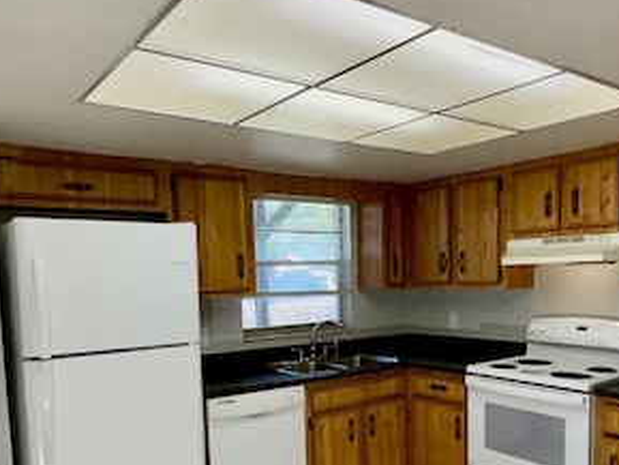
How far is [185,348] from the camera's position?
9.05ft

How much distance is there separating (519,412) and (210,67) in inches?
91.1

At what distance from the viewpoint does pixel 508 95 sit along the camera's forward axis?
7.97 ft

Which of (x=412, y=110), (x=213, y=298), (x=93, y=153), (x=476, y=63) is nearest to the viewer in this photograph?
(x=476, y=63)

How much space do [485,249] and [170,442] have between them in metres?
2.28

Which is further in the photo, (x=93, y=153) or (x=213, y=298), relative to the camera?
(x=213, y=298)

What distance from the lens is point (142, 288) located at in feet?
8.75

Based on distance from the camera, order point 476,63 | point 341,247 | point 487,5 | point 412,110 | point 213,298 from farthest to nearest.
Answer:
point 341,247
point 213,298
point 412,110
point 476,63
point 487,5

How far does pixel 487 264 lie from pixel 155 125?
2207 millimetres

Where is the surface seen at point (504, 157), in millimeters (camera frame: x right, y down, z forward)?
(1166, -420, 3529)

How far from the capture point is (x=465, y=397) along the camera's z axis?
11.1 ft

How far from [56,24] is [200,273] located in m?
1.86

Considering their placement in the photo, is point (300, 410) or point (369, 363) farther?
point (369, 363)

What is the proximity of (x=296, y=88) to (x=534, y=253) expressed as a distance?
1860 mm

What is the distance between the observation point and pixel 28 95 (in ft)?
7.38

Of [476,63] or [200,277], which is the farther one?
[200,277]

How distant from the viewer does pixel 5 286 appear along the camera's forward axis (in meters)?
2.71

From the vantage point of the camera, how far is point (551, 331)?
3.56 meters

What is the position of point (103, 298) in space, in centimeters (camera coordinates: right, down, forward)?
(-88, 30, 256)

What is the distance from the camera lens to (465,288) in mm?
3944

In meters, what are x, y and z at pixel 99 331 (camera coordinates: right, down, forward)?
(-0.90, 0.44, 2.54)

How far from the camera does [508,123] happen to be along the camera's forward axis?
2.85 m

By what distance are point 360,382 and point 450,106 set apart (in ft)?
5.93
